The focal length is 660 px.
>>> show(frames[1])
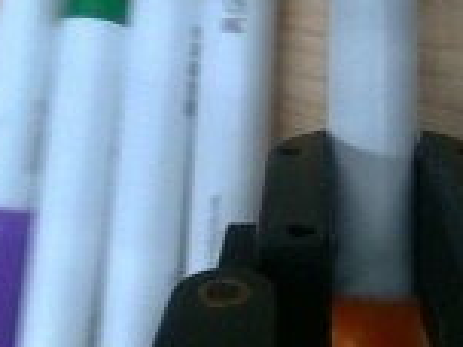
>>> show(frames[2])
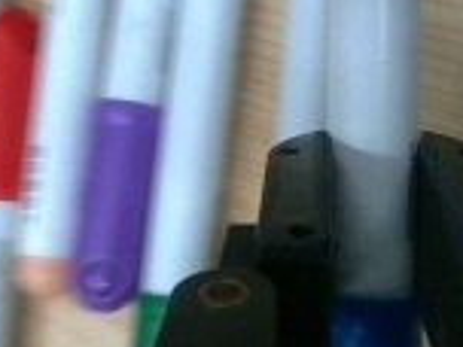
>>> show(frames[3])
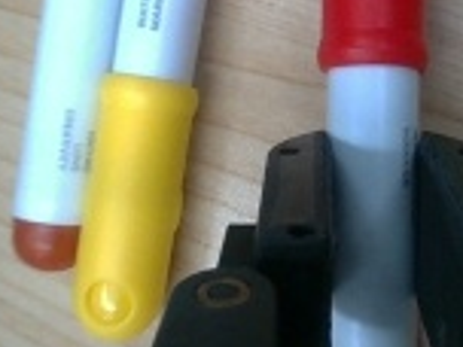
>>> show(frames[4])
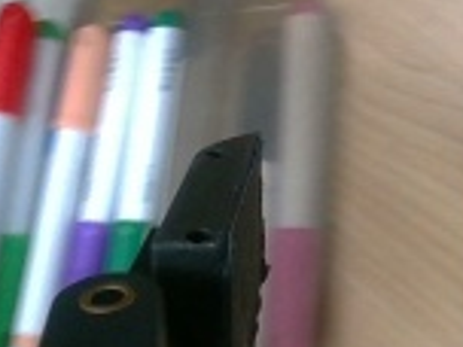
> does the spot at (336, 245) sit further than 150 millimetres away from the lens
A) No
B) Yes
B)
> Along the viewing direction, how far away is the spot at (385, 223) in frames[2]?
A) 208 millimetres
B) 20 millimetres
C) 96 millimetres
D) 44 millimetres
C)
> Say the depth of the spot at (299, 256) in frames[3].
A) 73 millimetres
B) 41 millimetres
A)
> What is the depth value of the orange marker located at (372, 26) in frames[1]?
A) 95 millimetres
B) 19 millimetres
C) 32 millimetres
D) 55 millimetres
A)
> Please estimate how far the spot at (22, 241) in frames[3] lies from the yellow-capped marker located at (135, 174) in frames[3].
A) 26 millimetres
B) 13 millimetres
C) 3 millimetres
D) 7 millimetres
A)
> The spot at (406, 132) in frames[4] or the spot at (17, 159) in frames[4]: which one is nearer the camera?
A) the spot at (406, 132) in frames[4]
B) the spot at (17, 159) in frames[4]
A)
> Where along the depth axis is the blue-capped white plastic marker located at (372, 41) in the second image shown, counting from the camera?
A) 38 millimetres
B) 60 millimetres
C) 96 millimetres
C)
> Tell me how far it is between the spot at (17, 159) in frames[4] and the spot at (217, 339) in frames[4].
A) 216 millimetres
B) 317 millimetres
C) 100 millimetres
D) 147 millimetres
A)
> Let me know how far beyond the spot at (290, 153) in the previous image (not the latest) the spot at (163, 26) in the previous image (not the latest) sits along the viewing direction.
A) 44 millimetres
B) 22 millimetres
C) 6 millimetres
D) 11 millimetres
B)
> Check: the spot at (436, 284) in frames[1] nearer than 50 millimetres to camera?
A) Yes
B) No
B)
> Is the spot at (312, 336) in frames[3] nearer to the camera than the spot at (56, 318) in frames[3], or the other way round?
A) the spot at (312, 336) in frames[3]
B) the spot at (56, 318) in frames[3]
A)
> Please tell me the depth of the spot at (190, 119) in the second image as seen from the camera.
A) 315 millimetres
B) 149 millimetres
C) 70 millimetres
B)
